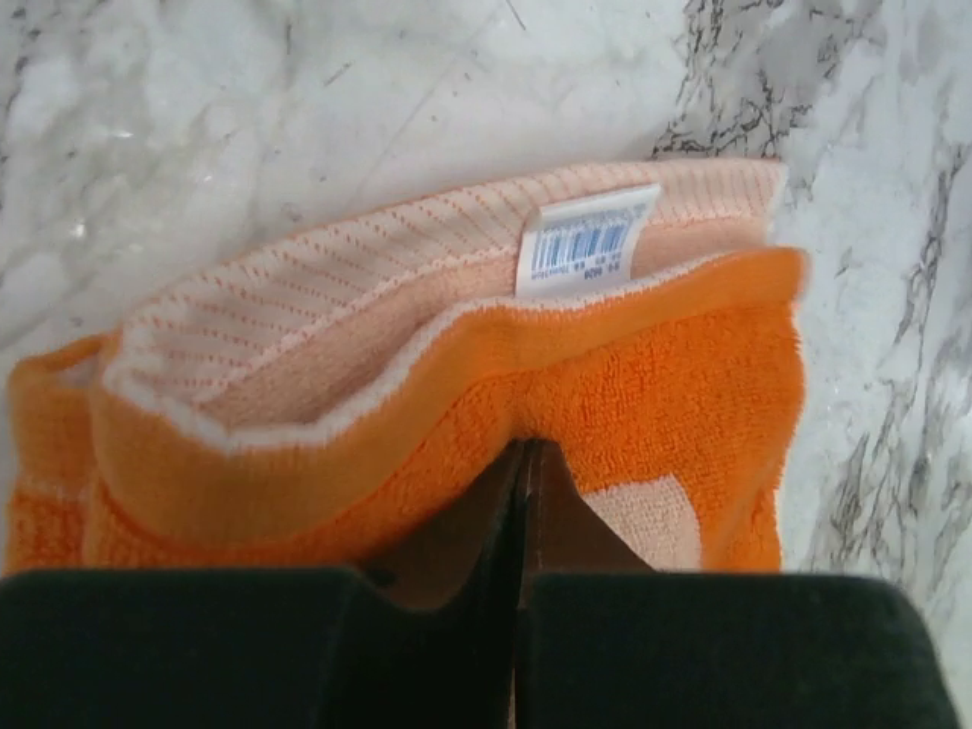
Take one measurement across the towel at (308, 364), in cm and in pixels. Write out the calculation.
Physical size: about 16.5 cm
Edge pixels: (18, 365), (800, 364)
Apparent size = sqrt((800 - 18)^2 + (365 - 364)^2) = 782 px
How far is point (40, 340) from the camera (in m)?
0.101
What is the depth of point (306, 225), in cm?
12.4
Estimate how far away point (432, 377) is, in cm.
11.6
